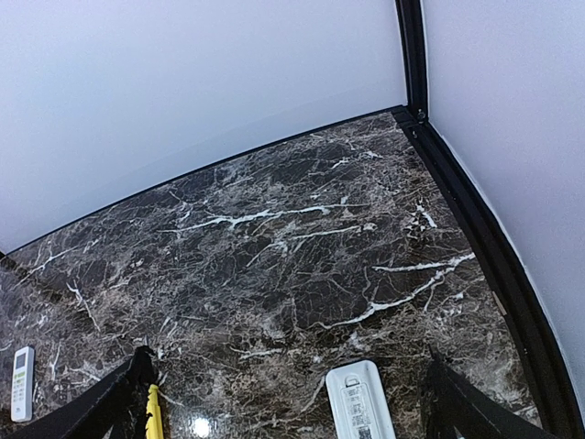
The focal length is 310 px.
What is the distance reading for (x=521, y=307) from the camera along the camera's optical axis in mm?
261

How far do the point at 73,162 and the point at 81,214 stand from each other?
0.154 meters

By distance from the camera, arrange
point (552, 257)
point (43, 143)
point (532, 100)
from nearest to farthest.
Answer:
point (532, 100) < point (552, 257) < point (43, 143)

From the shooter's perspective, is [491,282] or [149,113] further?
[149,113]

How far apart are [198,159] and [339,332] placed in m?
0.407

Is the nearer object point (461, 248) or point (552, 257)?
point (552, 257)

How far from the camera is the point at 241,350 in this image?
1.055 feet

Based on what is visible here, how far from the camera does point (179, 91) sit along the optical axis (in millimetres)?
457

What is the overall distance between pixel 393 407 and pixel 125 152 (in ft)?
1.892

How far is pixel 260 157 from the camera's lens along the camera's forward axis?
1.695ft

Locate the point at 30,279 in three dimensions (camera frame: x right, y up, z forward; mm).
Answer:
(-591, -137, 529)

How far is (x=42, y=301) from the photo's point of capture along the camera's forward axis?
47.4cm

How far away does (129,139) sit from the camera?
1.658ft

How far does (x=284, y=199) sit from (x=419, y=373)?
28.5cm

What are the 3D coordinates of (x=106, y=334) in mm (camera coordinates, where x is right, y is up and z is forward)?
(-271, -170, 383)

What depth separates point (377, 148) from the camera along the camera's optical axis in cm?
44.9

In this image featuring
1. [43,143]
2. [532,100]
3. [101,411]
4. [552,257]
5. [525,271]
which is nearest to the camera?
[101,411]

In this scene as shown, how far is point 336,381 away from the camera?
25.8cm

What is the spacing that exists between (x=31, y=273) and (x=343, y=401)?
0.712 metres

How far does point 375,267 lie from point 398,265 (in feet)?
0.084

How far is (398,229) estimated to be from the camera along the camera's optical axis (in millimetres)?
358

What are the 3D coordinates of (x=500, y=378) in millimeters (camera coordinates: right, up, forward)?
(195, -147, 224)
